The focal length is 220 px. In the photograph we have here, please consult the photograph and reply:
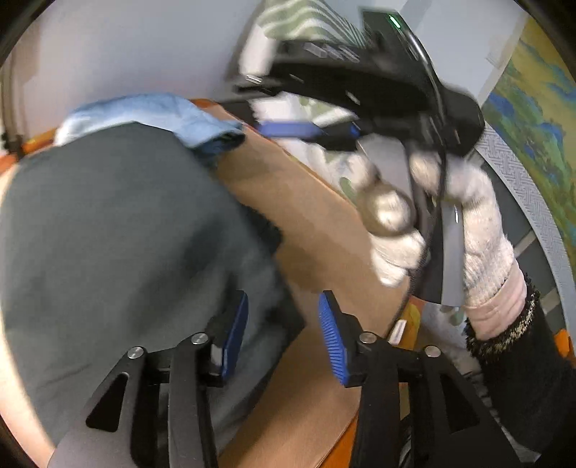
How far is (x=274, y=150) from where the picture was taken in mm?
372

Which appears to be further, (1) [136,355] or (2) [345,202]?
(2) [345,202]

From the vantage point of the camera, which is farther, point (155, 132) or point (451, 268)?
point (155, 132)

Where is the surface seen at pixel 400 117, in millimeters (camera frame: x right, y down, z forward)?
(67, -70, 100)

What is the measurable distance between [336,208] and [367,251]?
0.081 m

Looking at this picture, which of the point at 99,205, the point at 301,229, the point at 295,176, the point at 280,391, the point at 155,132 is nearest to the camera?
the point at 99,205

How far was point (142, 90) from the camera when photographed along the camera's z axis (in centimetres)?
30.6

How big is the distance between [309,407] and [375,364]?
119mm

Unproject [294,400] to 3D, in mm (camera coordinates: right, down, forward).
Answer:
(8, 123, 137)

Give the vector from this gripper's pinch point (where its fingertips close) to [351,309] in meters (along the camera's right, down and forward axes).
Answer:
(0.070, 0.038, 0.085)

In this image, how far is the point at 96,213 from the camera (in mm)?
113

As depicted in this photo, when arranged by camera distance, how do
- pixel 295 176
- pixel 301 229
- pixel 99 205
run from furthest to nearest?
pixel 295 176
pixel 301 229
pixel 99 205

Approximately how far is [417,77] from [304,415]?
0.224 m

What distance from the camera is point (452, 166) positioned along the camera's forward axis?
0.093 m

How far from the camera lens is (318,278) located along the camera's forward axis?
22.6cm

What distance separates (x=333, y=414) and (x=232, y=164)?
315 mm

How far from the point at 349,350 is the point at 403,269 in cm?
7.5

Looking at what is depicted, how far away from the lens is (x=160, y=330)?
0.105 meters

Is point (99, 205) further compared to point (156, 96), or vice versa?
point (156, 96)

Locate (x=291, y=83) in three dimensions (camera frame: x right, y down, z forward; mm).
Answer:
(4, -83, 98)

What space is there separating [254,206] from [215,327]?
18.8cm

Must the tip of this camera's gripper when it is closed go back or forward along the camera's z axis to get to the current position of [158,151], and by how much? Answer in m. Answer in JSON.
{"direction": "forward", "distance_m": 0.024}

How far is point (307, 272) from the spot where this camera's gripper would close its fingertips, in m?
0.097

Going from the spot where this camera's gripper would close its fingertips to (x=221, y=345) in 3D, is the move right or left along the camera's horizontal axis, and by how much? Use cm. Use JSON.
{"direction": "left", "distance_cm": 2.3}

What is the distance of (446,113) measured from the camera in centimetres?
7.3

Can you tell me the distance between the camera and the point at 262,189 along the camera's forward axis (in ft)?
0.927

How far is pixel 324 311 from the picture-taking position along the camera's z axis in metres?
0.104
